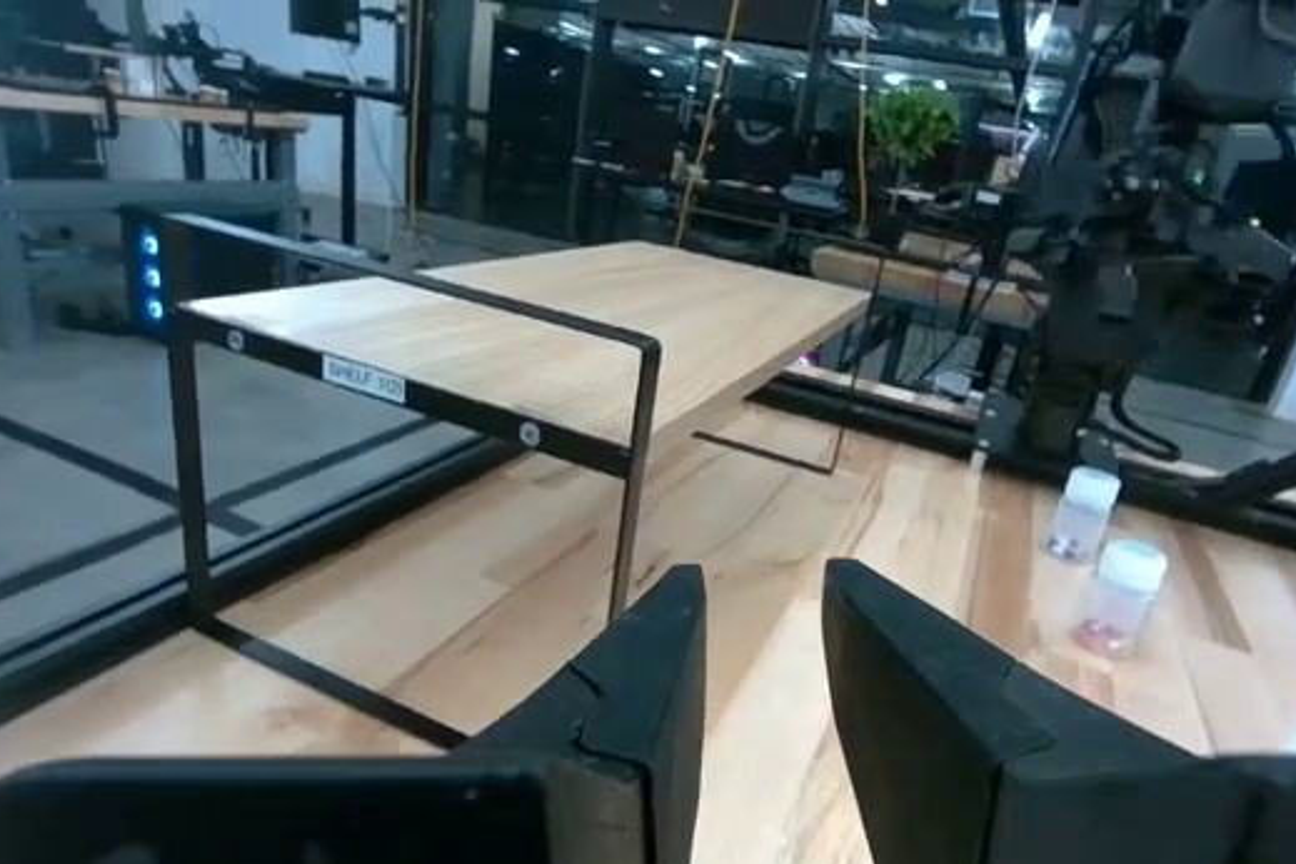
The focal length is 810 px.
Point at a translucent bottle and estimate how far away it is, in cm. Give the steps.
Location: (1092, 488)
Opposite edges: (1066, 557), (1098, 471)
Apparent size = √((1098 − 1066)² + (557 − 471)²) = 92 px
True size ≈ 6.6 cm
Distance = focal length × true size ÷ apparent size = 810 × 6.6 ÷ 92 = 58.1 cm
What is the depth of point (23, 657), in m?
0.308
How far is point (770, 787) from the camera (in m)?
0.326
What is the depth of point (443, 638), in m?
0.383
